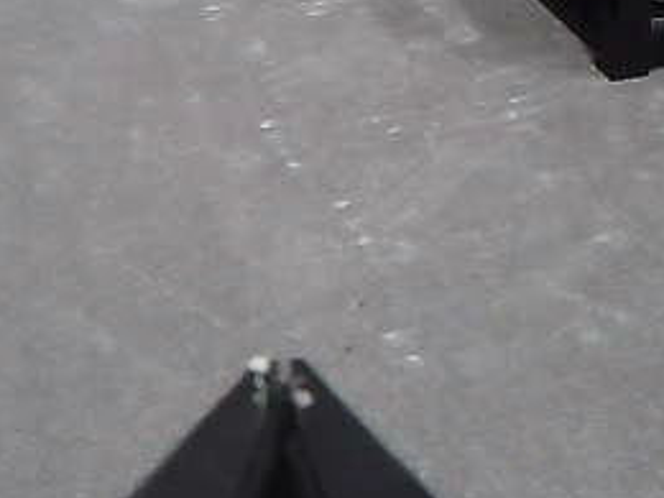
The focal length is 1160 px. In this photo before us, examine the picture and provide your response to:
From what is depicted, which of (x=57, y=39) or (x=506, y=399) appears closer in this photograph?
(x=506, y=399)

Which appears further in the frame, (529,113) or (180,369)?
(529,113)

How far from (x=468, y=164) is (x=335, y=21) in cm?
12.2

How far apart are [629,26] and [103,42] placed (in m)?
0.210

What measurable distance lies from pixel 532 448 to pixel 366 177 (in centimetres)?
12.8

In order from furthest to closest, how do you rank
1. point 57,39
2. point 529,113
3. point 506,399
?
point 57,39 > point 529,113 > point 506,399

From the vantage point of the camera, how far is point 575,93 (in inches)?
17.27

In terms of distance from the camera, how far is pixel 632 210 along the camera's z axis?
377 mm

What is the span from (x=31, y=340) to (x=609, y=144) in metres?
0.209

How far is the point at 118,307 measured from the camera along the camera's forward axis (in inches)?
13.25

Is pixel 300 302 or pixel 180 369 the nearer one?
pixel 180 369

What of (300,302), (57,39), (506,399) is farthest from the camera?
(57,39)

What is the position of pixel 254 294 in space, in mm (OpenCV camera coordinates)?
(-23, 13, 341)

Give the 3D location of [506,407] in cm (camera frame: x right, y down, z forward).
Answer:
(4.5, 4.1, 30.5)

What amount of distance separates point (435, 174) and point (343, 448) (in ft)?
0.956

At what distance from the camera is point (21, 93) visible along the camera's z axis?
1.441ft

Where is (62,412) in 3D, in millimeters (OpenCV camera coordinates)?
(-70, 42, 303)

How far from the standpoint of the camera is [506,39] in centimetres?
47.5

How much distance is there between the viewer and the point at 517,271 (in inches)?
13.82

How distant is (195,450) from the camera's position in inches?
4.22

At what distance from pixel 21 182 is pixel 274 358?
12.5cm

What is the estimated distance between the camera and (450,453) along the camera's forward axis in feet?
0.961

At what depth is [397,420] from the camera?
0.990 feet
